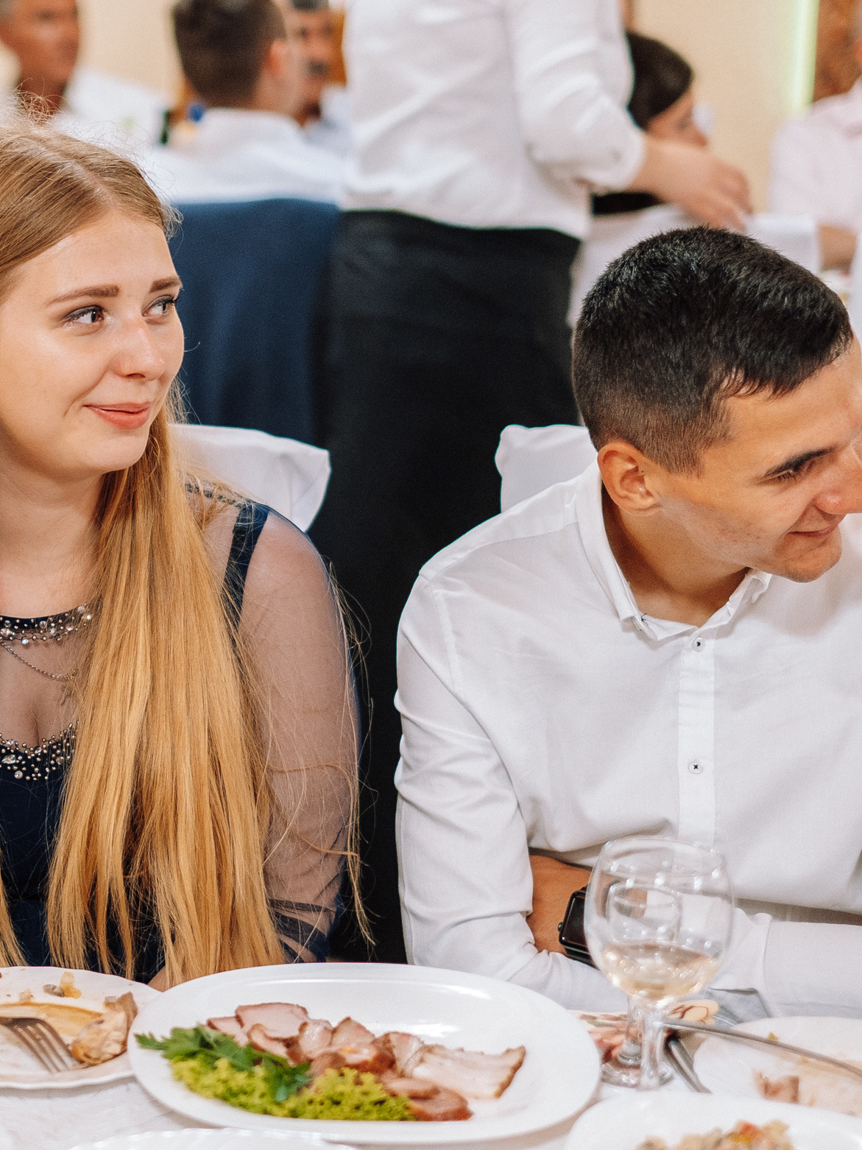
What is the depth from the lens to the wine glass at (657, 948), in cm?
159.0
